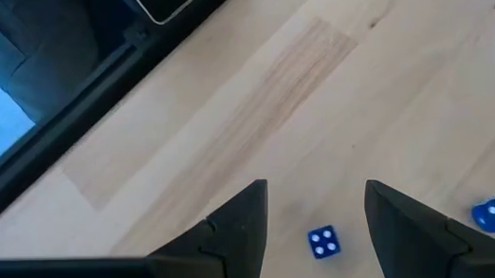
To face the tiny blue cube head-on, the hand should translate 0.4cm to the right and 4.2cm down.
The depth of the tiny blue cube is 14.8cm.
